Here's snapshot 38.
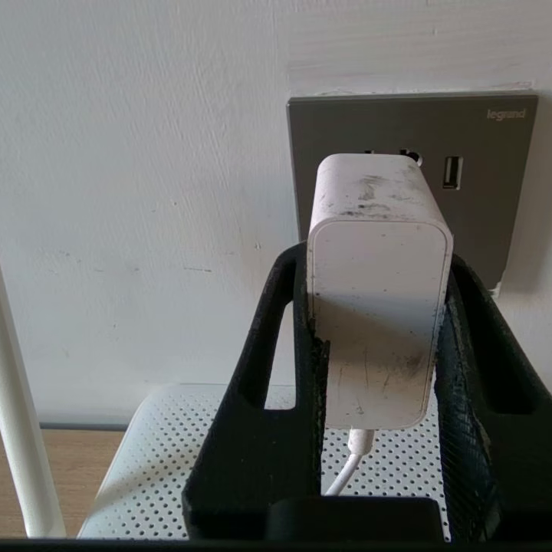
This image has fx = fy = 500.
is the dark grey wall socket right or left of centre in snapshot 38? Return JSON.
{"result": "right"}

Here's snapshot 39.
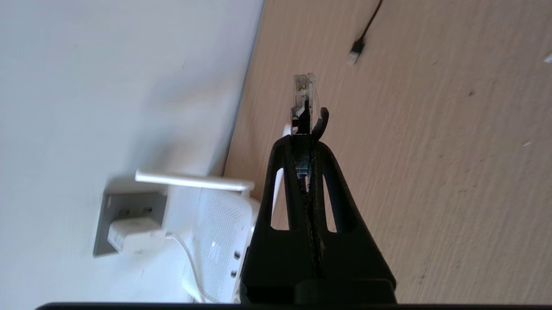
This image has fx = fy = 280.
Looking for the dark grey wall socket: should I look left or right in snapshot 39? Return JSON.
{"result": "left"}

